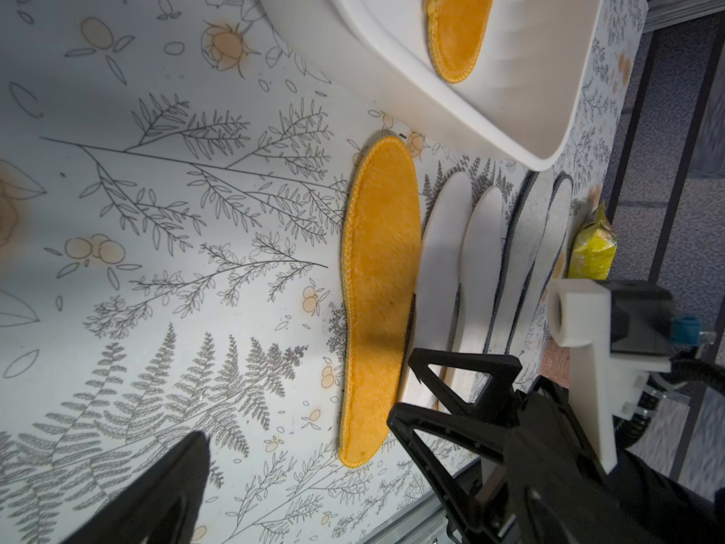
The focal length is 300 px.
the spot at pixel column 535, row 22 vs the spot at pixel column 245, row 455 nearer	The spot at pixel column 245, row 455
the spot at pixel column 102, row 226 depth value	12.1 centimeters
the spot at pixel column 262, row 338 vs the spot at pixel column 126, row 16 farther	The spot at pixel column 262, row 338
